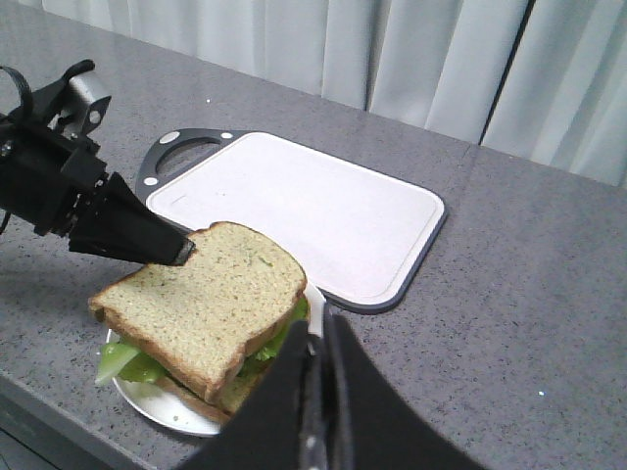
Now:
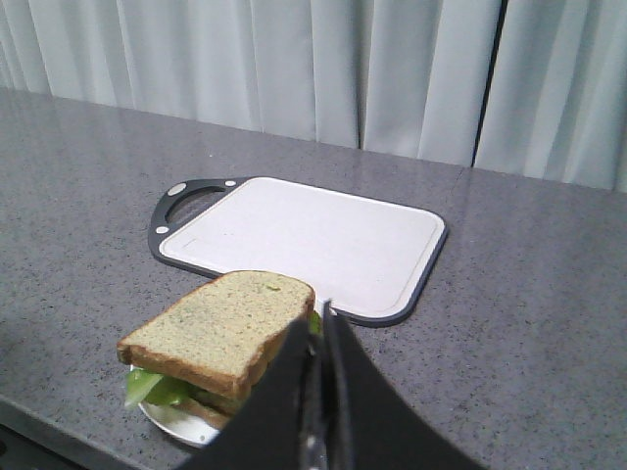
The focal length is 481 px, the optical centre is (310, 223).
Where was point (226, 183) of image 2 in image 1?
[222, 135]
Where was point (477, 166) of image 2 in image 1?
[485, 145]
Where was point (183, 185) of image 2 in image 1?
[177, 133]
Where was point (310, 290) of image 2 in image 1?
[302, 276]
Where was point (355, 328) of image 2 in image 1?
[341, 312]
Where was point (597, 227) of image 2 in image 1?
[597, 227]
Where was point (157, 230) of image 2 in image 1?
[145, 181]
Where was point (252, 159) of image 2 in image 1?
[252, 109]
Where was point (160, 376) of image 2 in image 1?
[135, 351]
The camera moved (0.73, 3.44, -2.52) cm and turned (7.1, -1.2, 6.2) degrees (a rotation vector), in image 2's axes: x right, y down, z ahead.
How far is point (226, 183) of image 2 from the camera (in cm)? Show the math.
Same point in image 1: (222, 135)
Lens distortion: small
Without the rotation = (222, 135) rotated by (-7.1, 1.2, -6.2) degrees = (228, 205)
Shift in y = 205 - 183 = 22 px
Pixels from centre = 205 - 223 = -18 px
Depth = (focal length · move down - pixels from centre · move ahead) / shift = (481 · 3.44 - (-18) · (-2.52)) / 22 = (1654.64 - 45.36) / 22 = 1609.28 / 22 = 73.1 cm
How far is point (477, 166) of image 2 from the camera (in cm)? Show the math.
Same point in image 1: (485, 145)
Lens distortion: small
Without the rotation = (485, 145) rotated by (-7.1, 1.2, -6.2) degrees = (488, 186)
Shift in y = 186 - 166 = 20 px
Pixels from centre = 186 - 223 = -37 px
Depth = (focal length · move down - pixels from centre · move ahead) / shift = (481 · 3.44 - (-37) · (-2.52)) / 20 = (1654.64 - 93.24) / 20 = 1561.4 / 20 = 78.1 cm
